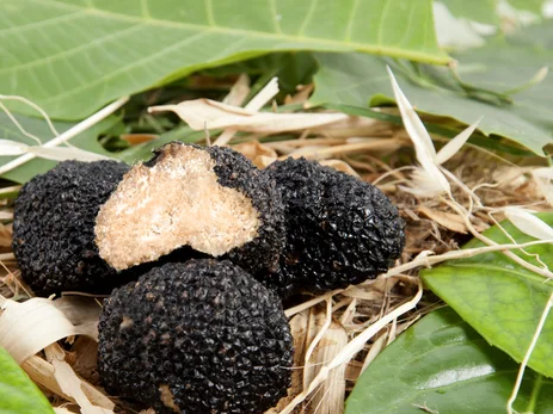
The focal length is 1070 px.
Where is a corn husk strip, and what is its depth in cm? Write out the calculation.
Position in the image: (244, 118)
Endpoints: (148, 111), (344, 118)
Span in pixels = √((344 - 148)² + (118 - 111)²) = 196 px
True span ≈ 5.1 cm
Distance = focal length · true span / span in pixels = 1070 · 5.1 / 196 = 27.8 cm
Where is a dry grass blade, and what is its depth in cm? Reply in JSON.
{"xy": [48, 143], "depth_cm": 27.6}
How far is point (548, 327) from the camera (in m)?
0.225
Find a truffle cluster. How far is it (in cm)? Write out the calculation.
Position in the image: (178, 282)
Endpoints: (24, 271), (397, 257)
Span in pixels = √((397 - 24)² + (271 - 257)²) = 373 px
True span ≈ 7.8 cm
Distance = focal length · true span / span in pixels = 1070 · 7.8 / 373 = 22.4 cm
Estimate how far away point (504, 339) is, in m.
0.224
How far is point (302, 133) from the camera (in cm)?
29.3
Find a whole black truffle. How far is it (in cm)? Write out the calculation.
Position in the image: (196, 345)
Endpoints: (100, 321), (289, 369)
Span in pixels = √((289 - 100)² + (369 - 321)²) = 195 px
True span ≈ 3.8 cm
Distance = focal length · true span / span in pixels = 1070 · 3.8 / 195 = 20.9 cm
